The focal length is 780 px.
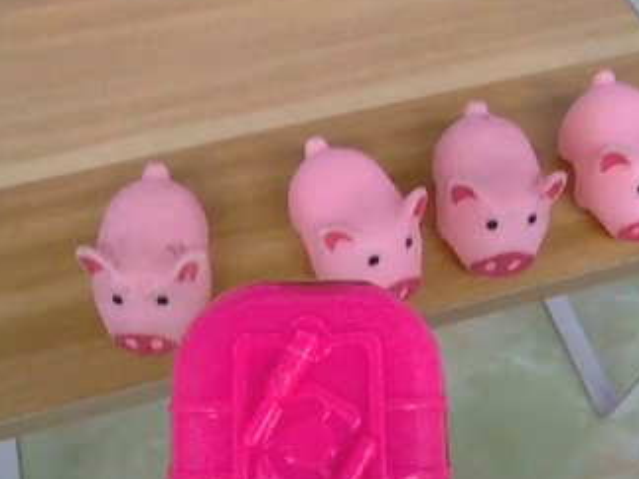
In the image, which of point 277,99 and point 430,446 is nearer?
point 430,446

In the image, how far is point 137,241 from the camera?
0.20 m

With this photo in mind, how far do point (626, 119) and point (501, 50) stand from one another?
0.216 feet

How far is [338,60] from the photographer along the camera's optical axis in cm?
27.4

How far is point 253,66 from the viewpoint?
0.27 m

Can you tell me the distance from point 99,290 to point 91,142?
0.236 feet

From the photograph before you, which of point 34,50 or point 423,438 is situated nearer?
point 423,438

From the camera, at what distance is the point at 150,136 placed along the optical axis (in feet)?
0.83

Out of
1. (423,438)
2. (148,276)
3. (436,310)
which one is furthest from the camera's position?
(436,310)

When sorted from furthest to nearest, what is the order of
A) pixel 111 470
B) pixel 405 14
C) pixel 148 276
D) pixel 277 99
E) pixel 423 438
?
1. pixel 111 470
2. pixel 405 14
3. pixel 277 99
4. pixel 148 276
5. pixel 423 438

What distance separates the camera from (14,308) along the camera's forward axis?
217 millimetres

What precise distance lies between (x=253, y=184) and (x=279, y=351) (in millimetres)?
177

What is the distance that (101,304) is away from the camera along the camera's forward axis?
7.83 inches

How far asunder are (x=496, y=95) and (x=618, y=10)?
0.217 feet

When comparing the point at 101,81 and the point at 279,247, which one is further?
the point at 101,81

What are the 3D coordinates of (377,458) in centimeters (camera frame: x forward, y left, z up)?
(6.6, -0.5, -1.9)

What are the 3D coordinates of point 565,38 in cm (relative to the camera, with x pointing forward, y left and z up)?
(28.0, -8.7, 7.1)

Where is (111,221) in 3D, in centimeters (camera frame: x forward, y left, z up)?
(20.4, 5.5, 0.5)

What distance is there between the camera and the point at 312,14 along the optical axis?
0.29 m

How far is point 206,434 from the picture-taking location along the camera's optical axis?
0.07 m

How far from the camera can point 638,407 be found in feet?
1.23

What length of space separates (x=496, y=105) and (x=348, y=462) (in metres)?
0.21

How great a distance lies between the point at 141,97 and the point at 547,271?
0.14 metres
